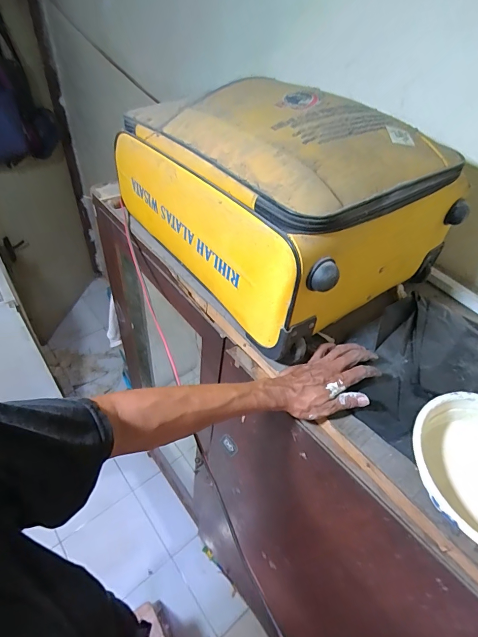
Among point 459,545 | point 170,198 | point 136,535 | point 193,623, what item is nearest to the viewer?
point 459,545

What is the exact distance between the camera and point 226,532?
1360mm

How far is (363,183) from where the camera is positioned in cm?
47.1

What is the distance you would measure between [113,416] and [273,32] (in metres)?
0.874

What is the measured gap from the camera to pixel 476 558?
1.364 feet

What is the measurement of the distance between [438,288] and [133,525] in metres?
1.744

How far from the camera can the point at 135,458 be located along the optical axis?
184.1cm

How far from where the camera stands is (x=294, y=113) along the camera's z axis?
527mm

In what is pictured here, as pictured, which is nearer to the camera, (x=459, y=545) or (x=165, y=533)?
(x=459, y=545)

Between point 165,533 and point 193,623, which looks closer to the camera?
point 193,623

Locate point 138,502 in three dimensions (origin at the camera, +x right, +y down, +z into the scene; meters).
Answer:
(-0.504, 0.921, 1.786)

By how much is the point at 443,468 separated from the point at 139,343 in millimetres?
1038

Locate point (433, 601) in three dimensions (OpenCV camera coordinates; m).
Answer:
(0.259, 0.377, 0.483)

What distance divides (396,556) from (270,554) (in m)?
0.536

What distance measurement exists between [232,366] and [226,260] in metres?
0.188

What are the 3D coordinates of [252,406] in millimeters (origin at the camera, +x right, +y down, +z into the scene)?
(17, 117, 477)

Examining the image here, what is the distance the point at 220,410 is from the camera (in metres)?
0.457

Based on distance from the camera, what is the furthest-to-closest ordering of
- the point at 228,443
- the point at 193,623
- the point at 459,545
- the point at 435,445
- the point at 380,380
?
the point at 193,623 → the point at 228,443 → the point at 380,380 → the point at 435,445 → the point at 459,545

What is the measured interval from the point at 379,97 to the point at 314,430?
722 millimetres

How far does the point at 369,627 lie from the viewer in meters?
0.704

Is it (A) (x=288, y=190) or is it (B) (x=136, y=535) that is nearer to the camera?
(A) (x=288, y=190)

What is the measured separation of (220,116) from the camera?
0.560 meters

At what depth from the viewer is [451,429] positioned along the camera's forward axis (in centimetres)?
50.3
